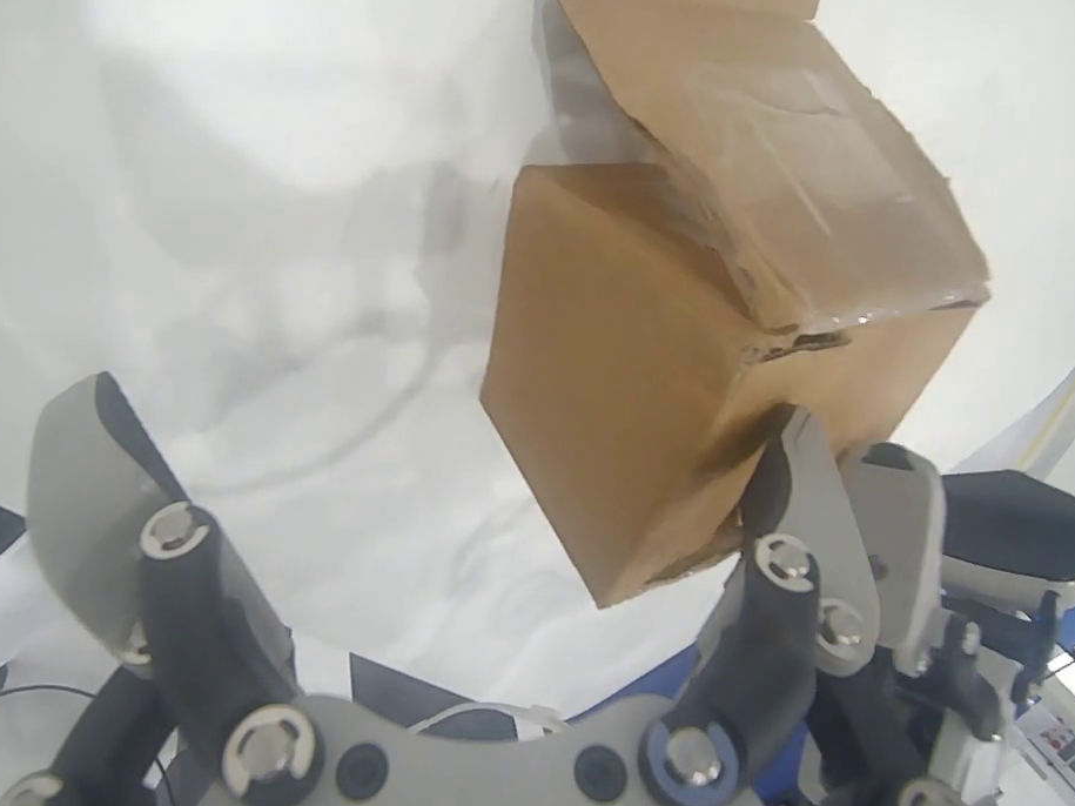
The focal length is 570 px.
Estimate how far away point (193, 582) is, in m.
0.08
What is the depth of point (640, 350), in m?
0.12
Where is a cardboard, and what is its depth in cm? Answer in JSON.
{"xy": [794, 253], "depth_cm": 9.7}
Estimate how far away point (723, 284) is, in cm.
10.4
